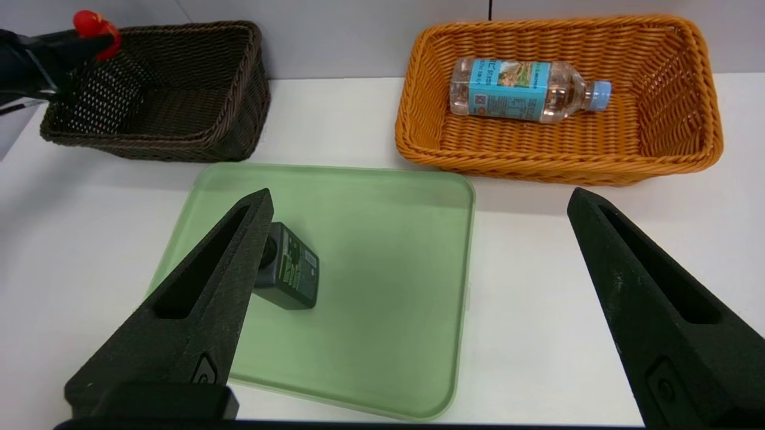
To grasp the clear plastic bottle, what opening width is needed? ~2.5 inches
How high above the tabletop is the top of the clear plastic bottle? ~2.9 inches
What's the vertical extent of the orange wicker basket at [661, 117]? ~3.5 inches
